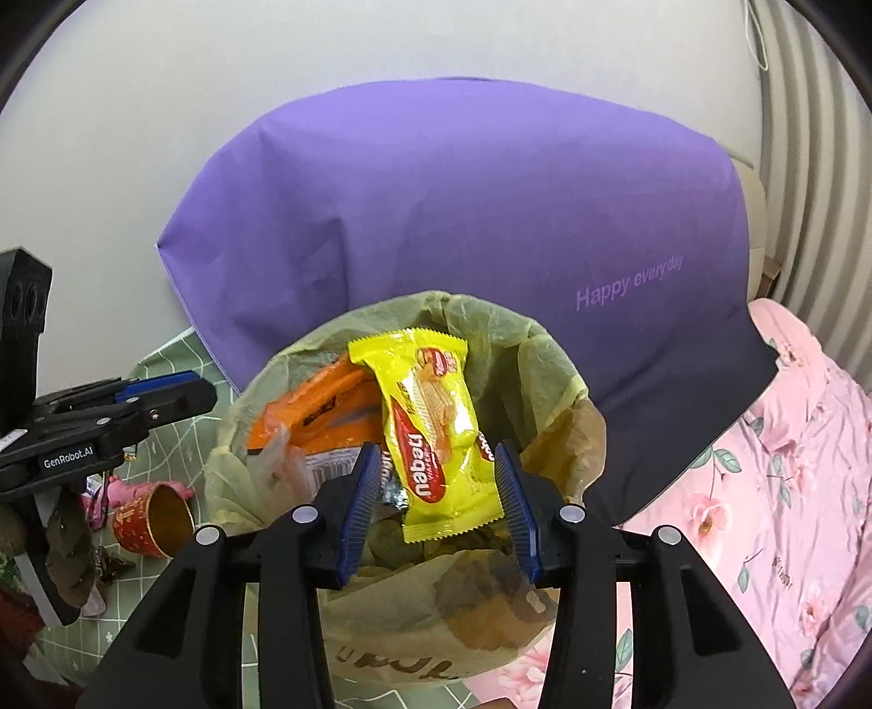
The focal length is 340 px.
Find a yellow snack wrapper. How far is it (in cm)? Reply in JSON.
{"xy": [443, 458], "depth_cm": 17.4}
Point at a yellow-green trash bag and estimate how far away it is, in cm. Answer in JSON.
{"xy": [452, 616], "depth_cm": 9.1}
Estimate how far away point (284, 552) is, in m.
0.061
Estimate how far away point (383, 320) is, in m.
0.233
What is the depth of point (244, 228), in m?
0.267
